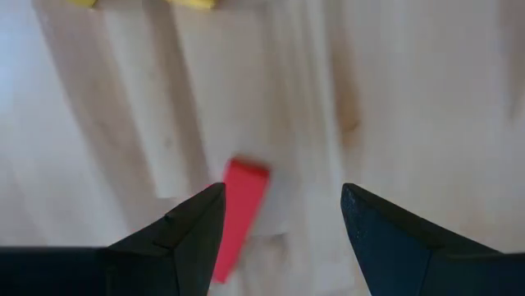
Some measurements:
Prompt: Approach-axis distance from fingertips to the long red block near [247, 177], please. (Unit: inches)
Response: 2.2 inches

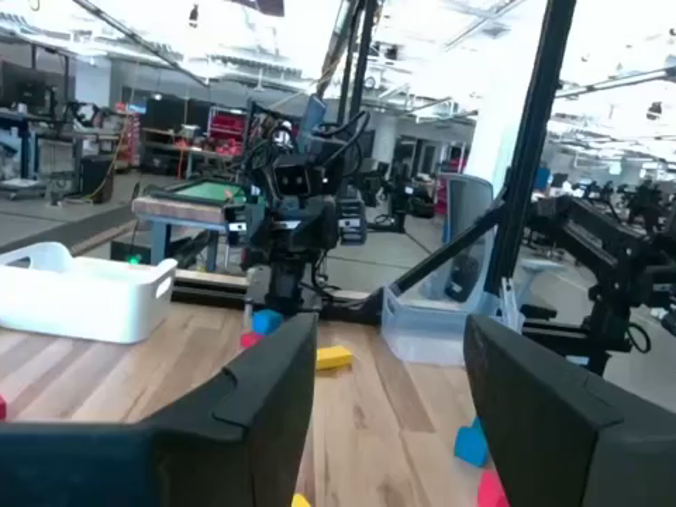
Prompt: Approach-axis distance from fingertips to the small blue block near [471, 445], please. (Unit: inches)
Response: 9.9 inches

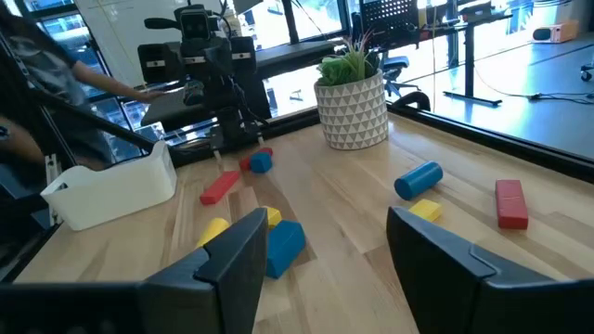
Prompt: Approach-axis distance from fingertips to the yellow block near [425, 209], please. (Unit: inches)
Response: 8.3 inches

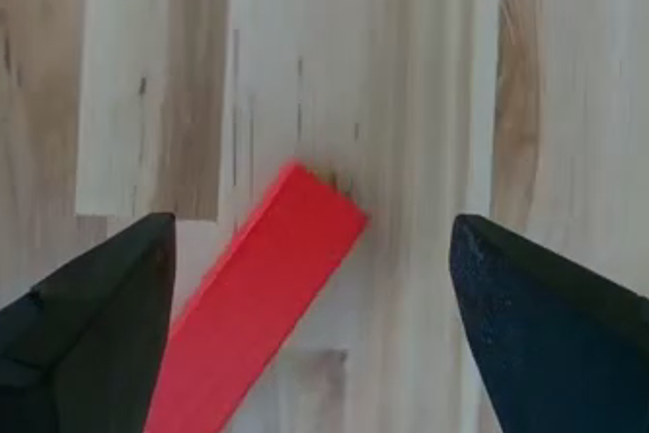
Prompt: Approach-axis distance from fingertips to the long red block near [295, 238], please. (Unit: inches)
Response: 2.6 inches

